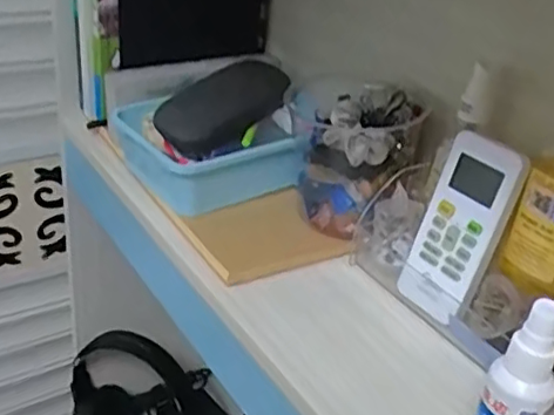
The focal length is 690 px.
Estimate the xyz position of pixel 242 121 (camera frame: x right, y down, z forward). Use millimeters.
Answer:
(-32, -81, 643)

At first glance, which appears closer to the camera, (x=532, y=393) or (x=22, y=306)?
(x=532, y=393)

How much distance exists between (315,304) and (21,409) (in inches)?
31.86

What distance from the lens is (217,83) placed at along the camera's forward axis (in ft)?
2.11

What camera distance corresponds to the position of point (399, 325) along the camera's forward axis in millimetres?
558

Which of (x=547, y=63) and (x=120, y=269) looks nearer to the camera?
(x=547, y=63)

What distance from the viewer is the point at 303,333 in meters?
0.56

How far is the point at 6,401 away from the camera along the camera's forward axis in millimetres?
1140

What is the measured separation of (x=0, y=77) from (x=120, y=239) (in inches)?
11.33

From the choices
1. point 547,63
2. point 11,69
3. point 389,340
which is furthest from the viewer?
point 11,69

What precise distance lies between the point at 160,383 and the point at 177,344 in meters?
0.18

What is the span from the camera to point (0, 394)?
1130 millimetres

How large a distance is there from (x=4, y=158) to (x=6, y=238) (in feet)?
0.43

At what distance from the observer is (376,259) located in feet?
1.78

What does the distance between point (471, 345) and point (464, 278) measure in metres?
0.05

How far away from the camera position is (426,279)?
0.50 m

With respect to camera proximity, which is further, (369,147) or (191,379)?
(191,379)

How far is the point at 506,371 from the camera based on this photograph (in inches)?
13.93

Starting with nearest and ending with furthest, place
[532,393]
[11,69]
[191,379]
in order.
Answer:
[532,393]
[11,69]
[191,379]

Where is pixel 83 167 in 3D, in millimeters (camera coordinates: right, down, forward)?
(-241, -51, 853)

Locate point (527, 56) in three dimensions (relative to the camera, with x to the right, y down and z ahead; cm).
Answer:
(17.0, -10.2, 47.4)

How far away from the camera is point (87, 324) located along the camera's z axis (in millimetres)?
1116

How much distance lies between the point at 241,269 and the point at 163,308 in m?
0.65
